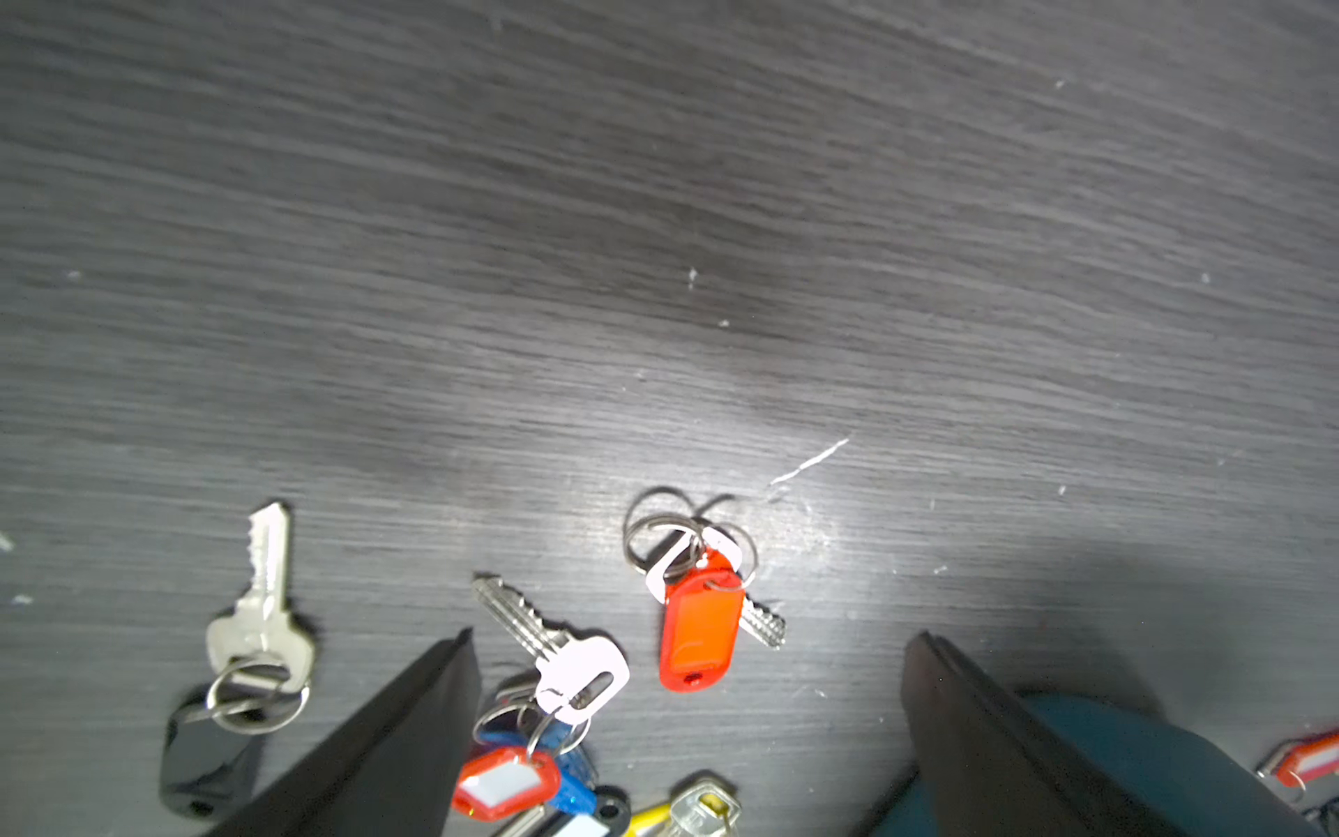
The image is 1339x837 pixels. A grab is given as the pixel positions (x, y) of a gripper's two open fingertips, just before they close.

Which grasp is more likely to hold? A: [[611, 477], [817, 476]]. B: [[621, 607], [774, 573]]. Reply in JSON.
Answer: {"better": "B", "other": "misses"}

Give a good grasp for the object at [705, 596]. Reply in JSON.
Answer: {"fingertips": [[623, 629], [771, 615]]}

